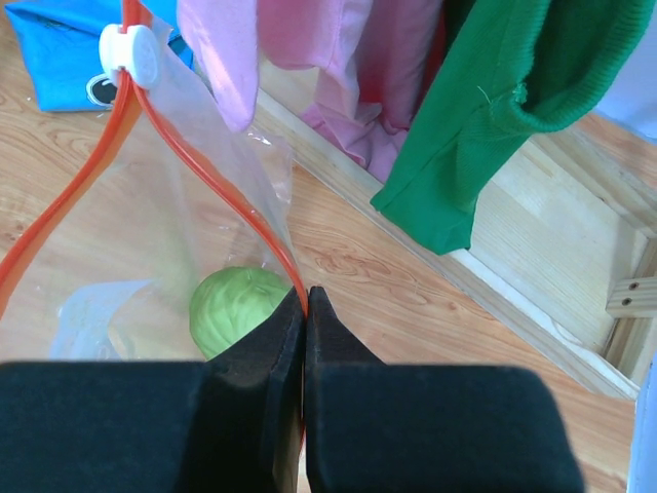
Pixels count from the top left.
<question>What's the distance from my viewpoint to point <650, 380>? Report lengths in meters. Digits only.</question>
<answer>0.480</answer>
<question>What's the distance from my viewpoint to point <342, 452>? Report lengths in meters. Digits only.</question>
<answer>0.029</answer>
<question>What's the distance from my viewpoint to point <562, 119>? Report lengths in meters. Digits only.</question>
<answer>0.134</answer>
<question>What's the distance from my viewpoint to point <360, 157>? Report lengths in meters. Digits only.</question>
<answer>0.390</answer>
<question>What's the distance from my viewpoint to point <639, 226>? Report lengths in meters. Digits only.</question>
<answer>0.514</answer>
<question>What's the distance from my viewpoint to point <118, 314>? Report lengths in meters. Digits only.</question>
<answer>0.357</answer>
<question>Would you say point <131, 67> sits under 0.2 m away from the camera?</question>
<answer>Yes</answer>
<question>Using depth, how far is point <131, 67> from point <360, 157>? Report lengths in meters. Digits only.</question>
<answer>0.301</answer>
